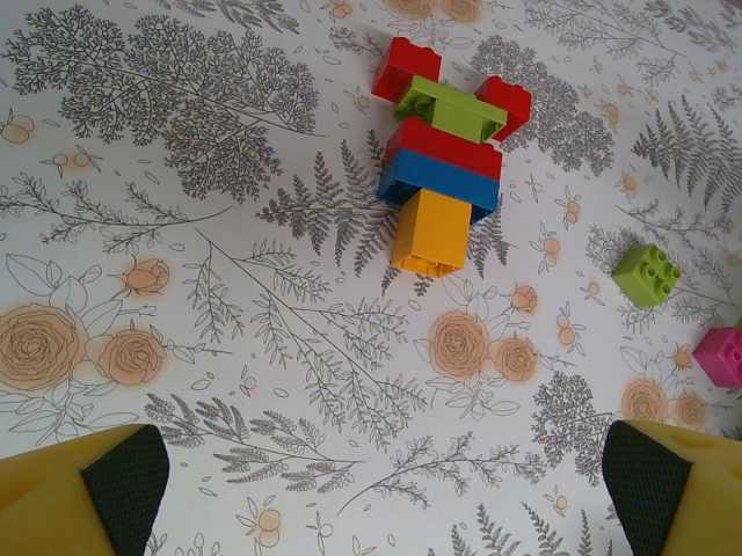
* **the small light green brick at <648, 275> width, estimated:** 3.9 cm
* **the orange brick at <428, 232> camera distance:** 24.3 cm
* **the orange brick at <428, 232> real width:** 4.1 cm
